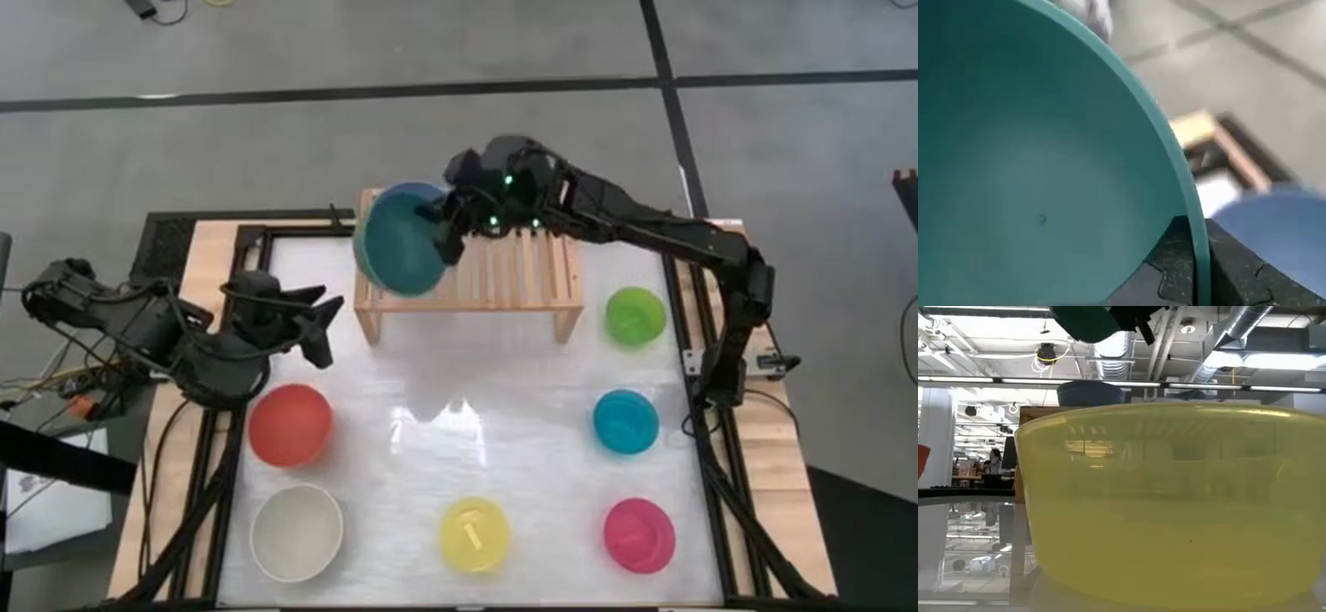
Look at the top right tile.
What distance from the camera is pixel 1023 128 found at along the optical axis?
0.136m

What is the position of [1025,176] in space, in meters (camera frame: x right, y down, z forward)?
(-0.036, 0.009, 0.141)

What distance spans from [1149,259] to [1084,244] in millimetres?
64

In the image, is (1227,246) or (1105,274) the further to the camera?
(1105,274)

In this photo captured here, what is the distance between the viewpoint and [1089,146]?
0.129m

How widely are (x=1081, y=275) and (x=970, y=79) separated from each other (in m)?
0.081

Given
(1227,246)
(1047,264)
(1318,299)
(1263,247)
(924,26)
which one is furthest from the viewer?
(1263,247)

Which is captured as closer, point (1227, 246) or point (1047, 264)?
point (1227, 246)

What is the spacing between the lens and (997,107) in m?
0.134

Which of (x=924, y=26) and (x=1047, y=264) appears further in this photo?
(x=1047, y=264)

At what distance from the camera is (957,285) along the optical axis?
0.479 feet

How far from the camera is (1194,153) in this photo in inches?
25.25

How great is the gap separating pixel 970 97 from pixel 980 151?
2.1 cm

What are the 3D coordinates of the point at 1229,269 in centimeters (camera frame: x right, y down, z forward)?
(2.2, 2.3, 6.9)

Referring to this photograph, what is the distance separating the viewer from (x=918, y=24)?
114 mm

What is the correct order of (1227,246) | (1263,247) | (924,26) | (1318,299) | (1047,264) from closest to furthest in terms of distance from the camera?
(1318,299) < (1227,246) < (924,26) < (1047,264) < (1263,247)

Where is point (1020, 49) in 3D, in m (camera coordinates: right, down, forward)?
(-0.031, -0.032, 0.117)

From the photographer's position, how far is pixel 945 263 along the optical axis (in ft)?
0.481

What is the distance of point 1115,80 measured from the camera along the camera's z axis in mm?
106

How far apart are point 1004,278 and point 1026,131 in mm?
60

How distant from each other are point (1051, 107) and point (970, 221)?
5.9 cm

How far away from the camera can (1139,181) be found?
0.120 metres

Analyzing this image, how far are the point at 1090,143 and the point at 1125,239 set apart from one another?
0.120 ft
